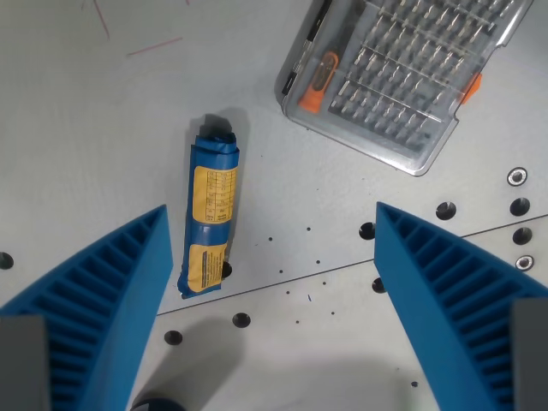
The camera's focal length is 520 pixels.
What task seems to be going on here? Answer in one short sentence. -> The gripper seems to be reaching down to pick up an object from the table.
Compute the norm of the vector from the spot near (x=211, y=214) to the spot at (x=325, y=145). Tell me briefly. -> Estimated: 112 millimetres.
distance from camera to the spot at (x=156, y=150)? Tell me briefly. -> 433 millimetres, roughly.
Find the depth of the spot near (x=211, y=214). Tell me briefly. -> Around 428 millimetres.
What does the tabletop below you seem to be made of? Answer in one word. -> Metal
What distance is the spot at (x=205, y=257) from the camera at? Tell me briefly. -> About 447 millimetres from the camera.
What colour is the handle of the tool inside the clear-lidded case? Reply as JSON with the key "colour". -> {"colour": "orange"}
